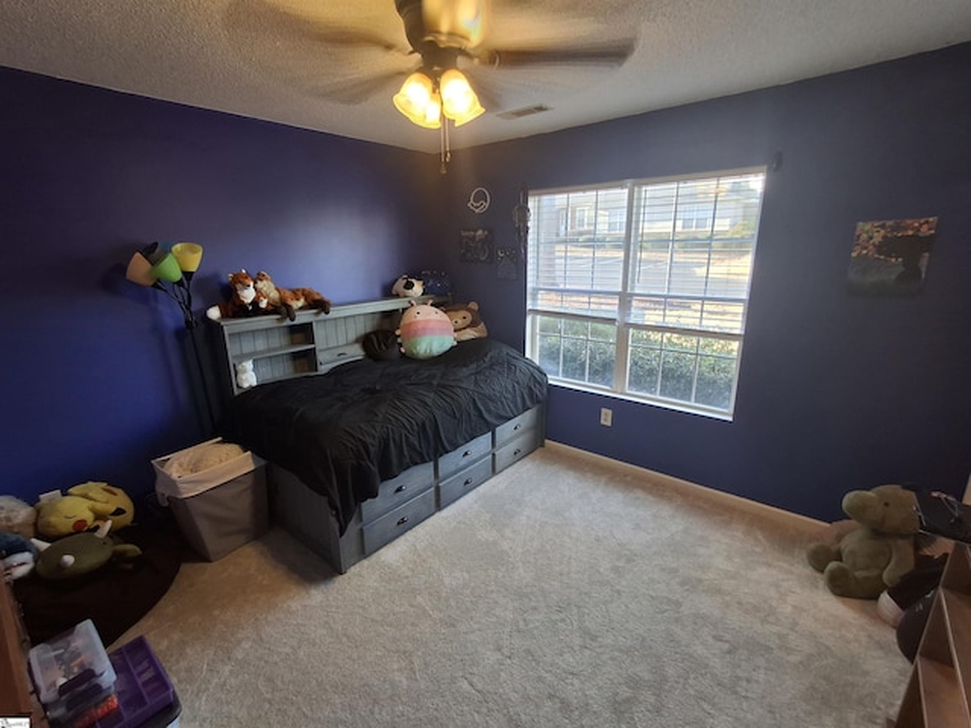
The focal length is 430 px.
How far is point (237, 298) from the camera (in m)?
2.492
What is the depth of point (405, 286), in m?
3.400
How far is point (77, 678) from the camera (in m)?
1.267
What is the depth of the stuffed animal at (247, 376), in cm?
250.6
